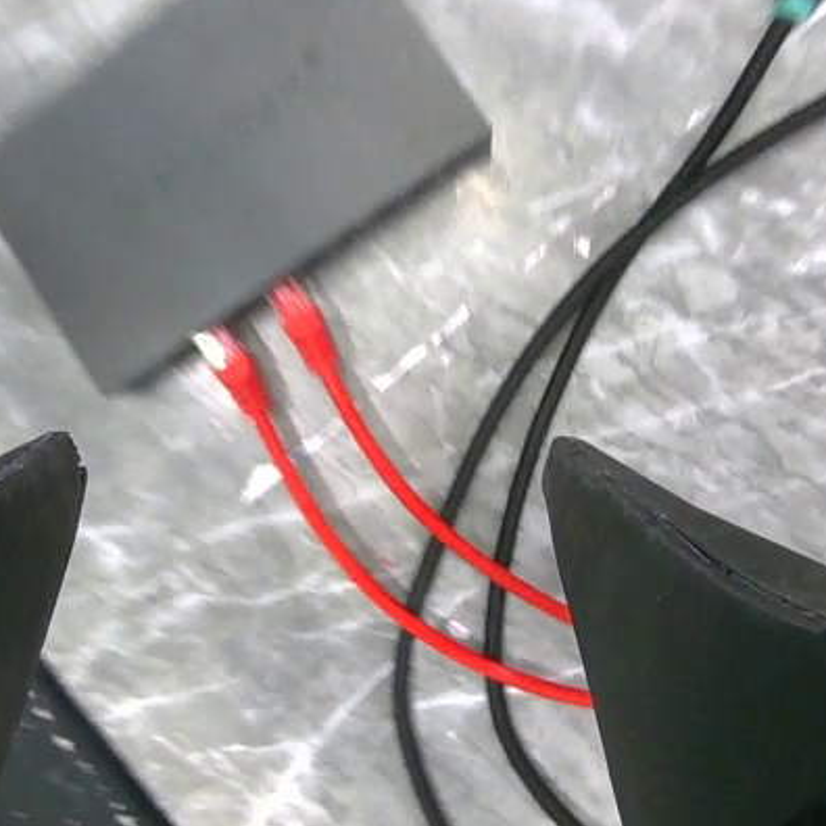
Tell me how long the flat black switch box is, end to end. Use centimeters. -> Maybe 15.8 centimeters.
Depth to the flat black switch box, please. Use centimeters. -> Around 27.5 centimeters.
Verify: width of the flat black switch box > 5 centimeters? (yes/no) -> yes
